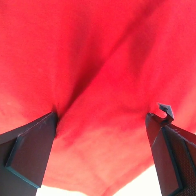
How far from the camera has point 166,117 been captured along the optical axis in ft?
0.407

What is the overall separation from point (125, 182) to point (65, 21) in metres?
0.204

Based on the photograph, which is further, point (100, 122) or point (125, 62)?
point (100, 122)

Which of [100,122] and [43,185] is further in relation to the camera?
[43,185]

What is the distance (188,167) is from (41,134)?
0.311ft

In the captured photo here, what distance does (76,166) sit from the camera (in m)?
0.183

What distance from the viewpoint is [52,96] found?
138 mm

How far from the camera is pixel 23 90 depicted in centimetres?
13.3

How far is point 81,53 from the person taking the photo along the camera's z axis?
0.117m

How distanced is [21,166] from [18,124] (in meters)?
0.068

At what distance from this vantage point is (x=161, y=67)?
0.410 ft

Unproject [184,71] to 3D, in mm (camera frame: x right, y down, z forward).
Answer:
(71, -22, 128)

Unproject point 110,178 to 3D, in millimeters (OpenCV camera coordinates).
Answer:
(16, 104, 204)

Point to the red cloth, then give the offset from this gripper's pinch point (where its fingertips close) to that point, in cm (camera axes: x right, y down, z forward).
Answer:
[103,81], offset (0.2, -3.1, -1.7)

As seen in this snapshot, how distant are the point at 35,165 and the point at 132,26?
11.5cm

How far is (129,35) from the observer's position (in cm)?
11.2

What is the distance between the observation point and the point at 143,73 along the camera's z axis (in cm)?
12.8
